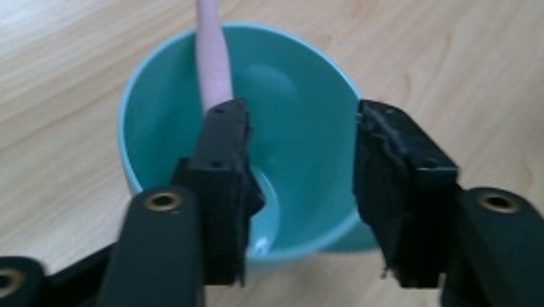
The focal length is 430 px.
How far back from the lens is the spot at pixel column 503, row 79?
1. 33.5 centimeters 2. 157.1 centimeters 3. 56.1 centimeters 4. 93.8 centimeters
1
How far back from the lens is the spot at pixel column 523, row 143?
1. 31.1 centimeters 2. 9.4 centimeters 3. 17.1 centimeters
1
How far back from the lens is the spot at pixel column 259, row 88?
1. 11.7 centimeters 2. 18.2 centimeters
2
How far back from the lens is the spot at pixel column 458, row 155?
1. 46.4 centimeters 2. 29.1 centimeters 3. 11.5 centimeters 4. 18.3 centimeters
2
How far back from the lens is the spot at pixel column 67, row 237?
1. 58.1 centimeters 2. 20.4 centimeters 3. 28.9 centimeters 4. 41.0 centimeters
2
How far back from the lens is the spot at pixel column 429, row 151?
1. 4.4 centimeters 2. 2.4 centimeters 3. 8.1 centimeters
3
